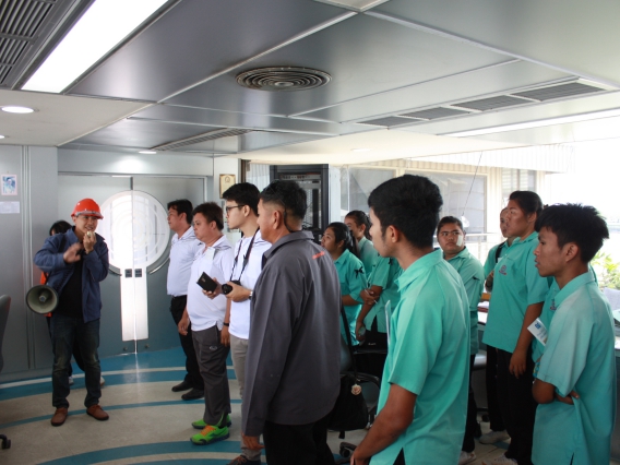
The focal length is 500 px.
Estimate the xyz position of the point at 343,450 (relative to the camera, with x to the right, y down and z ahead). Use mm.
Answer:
(218, 1430, 3292)

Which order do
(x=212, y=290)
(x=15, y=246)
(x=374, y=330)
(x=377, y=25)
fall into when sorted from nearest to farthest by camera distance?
(x=377, y=25) < (x=212, y=290) < (x=374, y=330) < (x=15, y=246)

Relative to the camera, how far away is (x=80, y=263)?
4039mm

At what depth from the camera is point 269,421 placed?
2.16 metres

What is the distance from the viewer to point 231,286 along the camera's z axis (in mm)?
2934

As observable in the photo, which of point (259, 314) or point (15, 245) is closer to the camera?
point (259, 314)

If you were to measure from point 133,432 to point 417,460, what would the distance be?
118 inches

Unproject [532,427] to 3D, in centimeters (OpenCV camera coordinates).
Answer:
(128, 113, 290)

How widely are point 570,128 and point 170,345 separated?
5014 millimetres

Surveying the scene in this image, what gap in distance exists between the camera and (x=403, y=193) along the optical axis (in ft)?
5.00

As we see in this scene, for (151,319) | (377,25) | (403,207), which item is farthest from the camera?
(151,319)

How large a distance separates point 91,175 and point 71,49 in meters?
3.93

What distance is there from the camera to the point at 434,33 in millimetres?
1964

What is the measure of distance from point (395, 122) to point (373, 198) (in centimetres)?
259

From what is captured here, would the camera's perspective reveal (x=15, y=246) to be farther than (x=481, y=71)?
Yes

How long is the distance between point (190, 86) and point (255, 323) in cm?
147

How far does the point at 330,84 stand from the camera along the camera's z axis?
2.79m

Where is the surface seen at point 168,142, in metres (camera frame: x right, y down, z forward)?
(-1.47, -0.94, 5.20)

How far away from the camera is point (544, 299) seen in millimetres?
2738

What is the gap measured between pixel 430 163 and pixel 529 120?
9.74 feet

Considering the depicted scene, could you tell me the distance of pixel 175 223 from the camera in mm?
4830

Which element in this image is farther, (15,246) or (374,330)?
(15,246)

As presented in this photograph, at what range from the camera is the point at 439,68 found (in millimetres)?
2485
